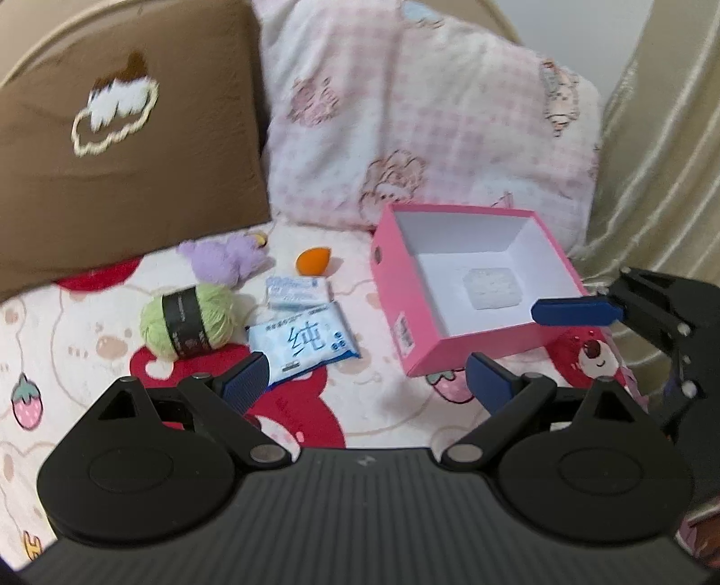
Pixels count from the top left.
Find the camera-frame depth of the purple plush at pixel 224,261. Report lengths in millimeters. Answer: Around 418 mm.
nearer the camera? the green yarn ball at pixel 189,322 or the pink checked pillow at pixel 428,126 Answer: It's the green yarn ball.
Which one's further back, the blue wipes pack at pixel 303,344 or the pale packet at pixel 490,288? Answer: Looks like the pale packet.
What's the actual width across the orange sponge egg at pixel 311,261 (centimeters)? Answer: 4.7 cm
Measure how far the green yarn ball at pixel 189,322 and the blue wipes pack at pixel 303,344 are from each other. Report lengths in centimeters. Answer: Just about 14.0 cm.
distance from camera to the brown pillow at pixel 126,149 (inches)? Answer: The camera is 13.3 in from the brown pillow at pixel 126,149.
